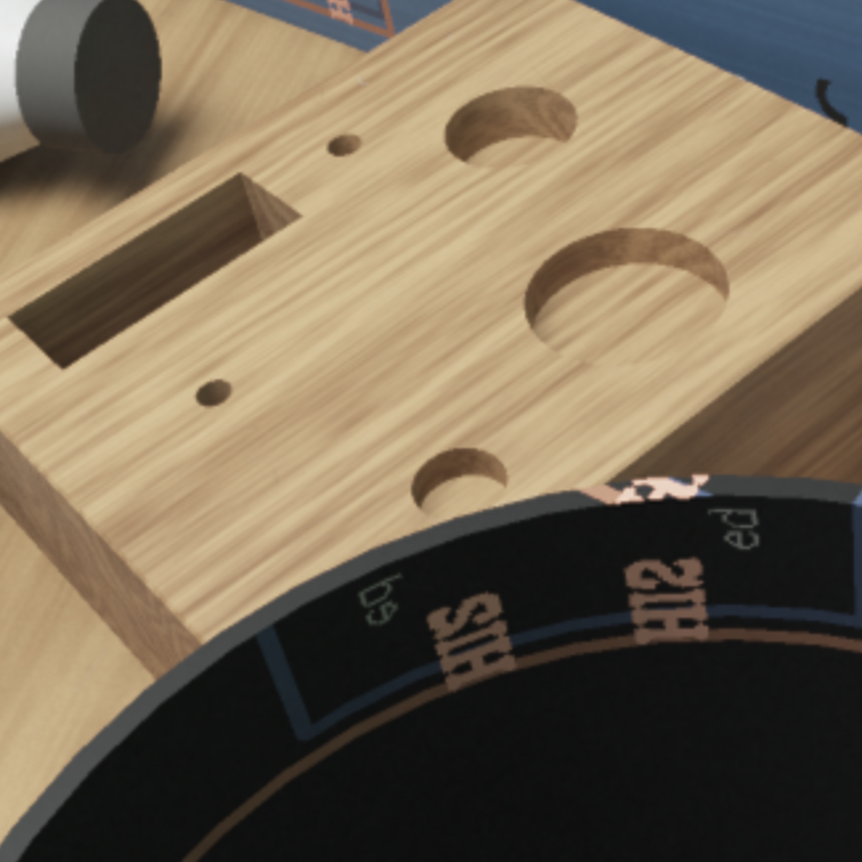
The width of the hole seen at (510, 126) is 2.1 centimeters.
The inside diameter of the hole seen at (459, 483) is 1.2 centimeters.
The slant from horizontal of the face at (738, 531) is 90 degrees.
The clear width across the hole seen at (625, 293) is 2.7 centimeters.
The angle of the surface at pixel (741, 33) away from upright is 0 degrees.
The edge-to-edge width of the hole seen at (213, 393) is 0.5 centimeters.
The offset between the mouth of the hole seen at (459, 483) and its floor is 0.5 centimeters.
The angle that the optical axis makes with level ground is 45 degrees.
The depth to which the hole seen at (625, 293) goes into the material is 0.7 centimeters.
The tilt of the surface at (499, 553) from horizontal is 90 degrees.
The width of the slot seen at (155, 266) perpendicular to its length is 1.7 centimeters.
